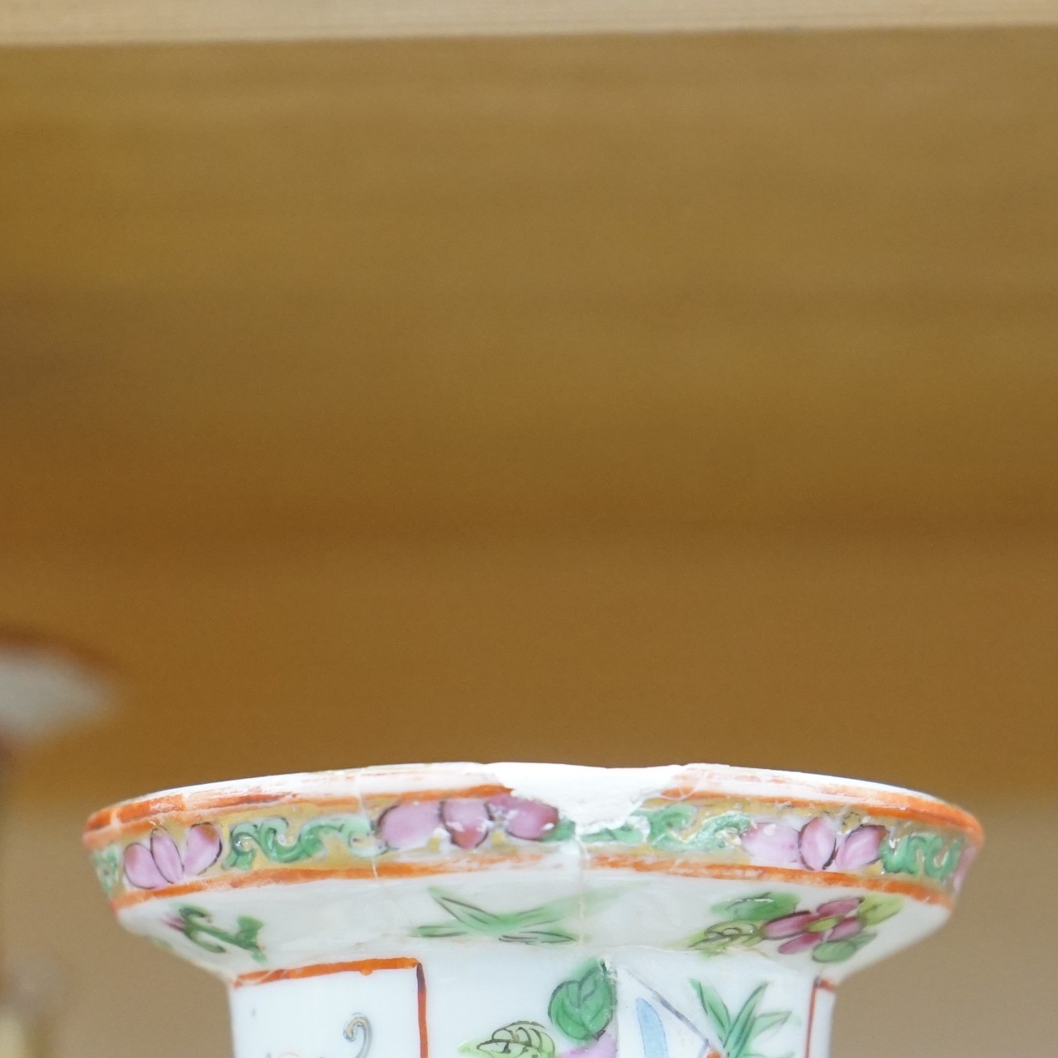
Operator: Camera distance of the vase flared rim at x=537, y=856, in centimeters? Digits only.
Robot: 38.3
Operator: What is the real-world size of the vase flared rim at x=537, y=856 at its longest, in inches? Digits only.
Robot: 3.1
